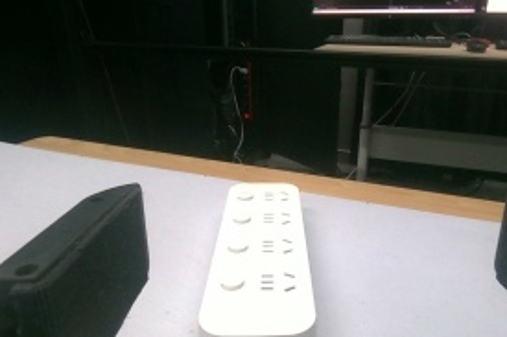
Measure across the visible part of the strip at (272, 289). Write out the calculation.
Actual size ≈ 6.7 cm
Endpoints: (205, 289), (312, 289)
Apparent size = 312 - 205 = 107 px
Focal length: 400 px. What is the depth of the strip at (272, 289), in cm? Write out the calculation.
Distance from the camera = focal length × actual size / apparent size = 400 × 6.7 / 107 = 25.0 cm
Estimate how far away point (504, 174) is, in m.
1.82
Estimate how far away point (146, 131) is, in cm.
174.7
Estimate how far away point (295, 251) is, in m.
0.29
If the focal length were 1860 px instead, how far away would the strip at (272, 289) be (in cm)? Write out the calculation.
Distance from the camera = focal length × actual size / apparent size = 1860 × 6.7 / 107 = 116.5 cm
